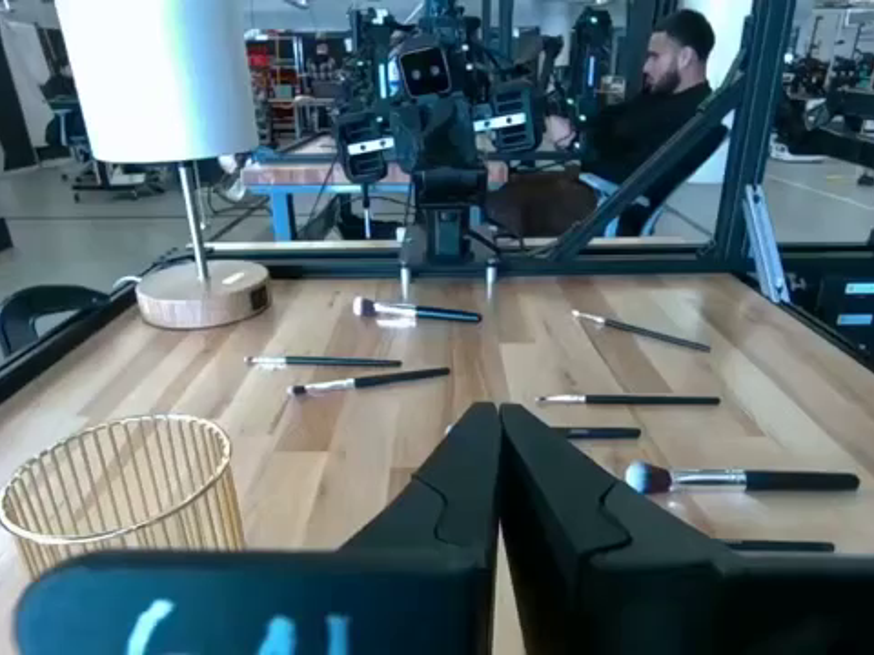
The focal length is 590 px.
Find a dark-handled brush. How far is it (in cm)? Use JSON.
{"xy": [782, 483], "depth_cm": 36.3}
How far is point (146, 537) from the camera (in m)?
0.203
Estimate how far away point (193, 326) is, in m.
0.611
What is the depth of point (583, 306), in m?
0.657
